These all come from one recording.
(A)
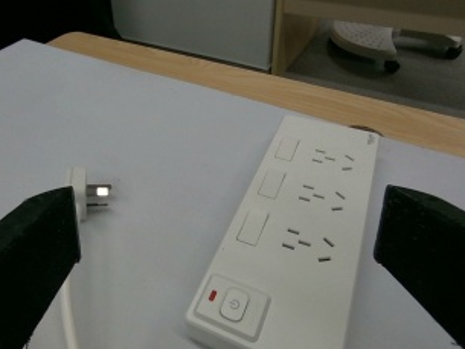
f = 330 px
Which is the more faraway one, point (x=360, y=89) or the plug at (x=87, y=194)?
Point (x=360, y=89).
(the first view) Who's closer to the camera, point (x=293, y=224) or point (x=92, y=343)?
Point (x=92, y=343).
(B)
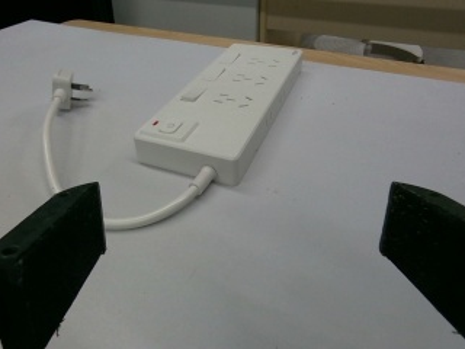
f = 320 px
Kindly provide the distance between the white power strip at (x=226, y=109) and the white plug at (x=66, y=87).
~16.7 centimetres.
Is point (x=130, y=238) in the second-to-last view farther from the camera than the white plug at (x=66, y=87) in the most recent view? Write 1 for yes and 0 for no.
0
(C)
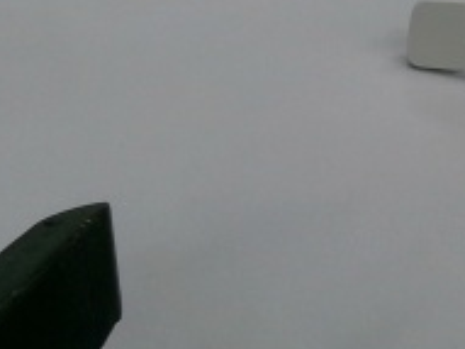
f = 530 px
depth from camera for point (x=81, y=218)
~9.0 centimetres.
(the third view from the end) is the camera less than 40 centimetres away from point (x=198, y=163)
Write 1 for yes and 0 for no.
1
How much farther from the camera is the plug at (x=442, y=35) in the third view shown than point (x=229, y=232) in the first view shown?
5.1 centimetres.
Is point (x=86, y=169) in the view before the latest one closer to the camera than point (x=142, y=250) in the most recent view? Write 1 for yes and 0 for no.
0
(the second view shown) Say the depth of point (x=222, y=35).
~158.4 centimetres.
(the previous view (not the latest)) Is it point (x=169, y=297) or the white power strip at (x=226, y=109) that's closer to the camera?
Point (x=169, y=297).
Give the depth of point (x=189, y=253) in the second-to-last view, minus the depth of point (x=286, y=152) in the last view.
-5.6 centimetres.
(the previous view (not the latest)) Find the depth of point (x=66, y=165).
~25.0 centimetres.
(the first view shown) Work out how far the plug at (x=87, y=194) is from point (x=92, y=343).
~11.3 centimetres.
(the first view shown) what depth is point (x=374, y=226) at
~26.5 centimetres.
